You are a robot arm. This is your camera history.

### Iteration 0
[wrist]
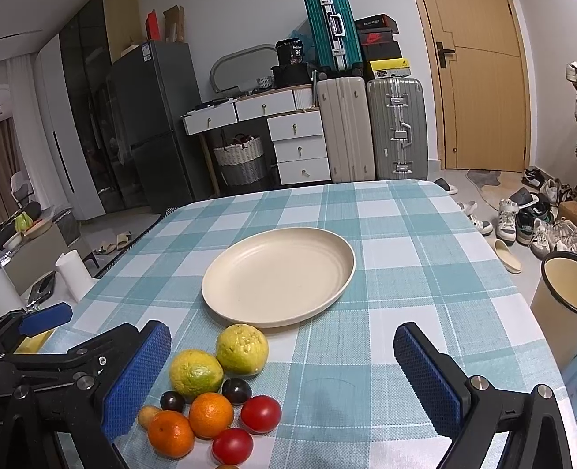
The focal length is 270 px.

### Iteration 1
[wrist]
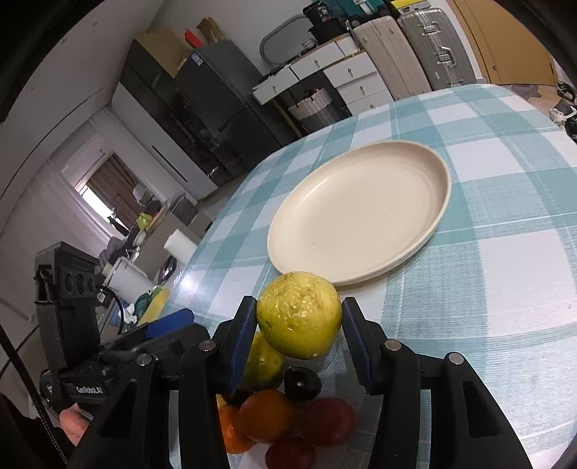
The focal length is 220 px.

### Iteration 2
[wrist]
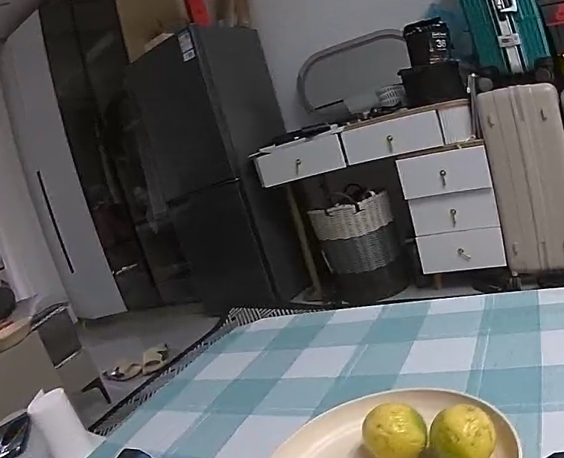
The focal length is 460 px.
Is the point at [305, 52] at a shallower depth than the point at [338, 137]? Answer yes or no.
no
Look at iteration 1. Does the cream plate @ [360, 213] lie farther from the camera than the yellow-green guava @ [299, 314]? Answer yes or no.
yes
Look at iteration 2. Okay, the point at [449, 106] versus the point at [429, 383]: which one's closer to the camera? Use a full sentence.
In the depth comparison of the point at [449, 106] and the point at [429, 383], the closer one is the point at [429, 383].
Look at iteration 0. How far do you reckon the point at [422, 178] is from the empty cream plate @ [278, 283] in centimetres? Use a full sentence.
Going straight from the point at [422, 178] to the empty cream plate @ [278, 283] covers 161.9 cm.
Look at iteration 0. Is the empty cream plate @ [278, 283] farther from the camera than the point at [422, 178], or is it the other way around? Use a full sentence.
Checking the empty cream plate @ [278, 283] against the point at [422, 178], the farther from the camera turns out to be the point at [422, 178].
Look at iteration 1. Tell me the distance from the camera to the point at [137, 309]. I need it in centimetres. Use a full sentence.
Relative to the camera, the point at [137, 309] sits at a depth of 54.8 cm.
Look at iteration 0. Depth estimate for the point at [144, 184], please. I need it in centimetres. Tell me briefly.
The point at [144, 184] sits 212.6 cm from the camera.
